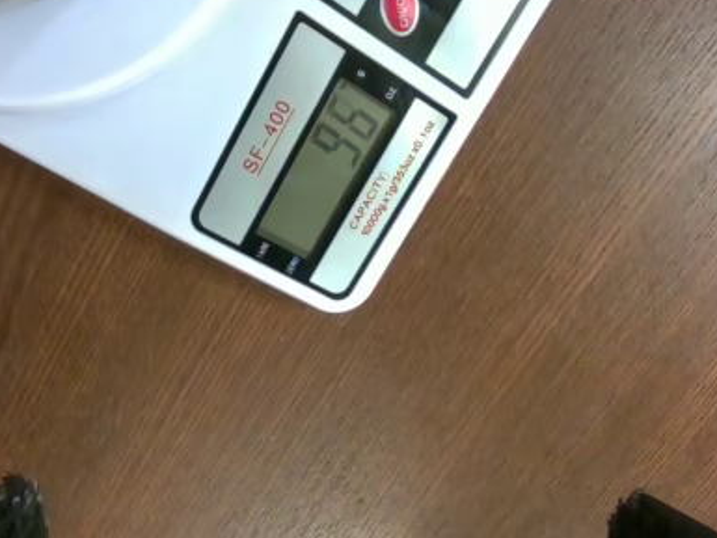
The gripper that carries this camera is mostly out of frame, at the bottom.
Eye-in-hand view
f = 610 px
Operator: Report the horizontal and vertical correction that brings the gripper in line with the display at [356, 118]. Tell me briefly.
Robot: The offset is 0.2 in right and 1.7 in up.
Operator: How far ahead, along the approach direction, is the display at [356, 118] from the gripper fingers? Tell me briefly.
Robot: That'd be 4.5 in.
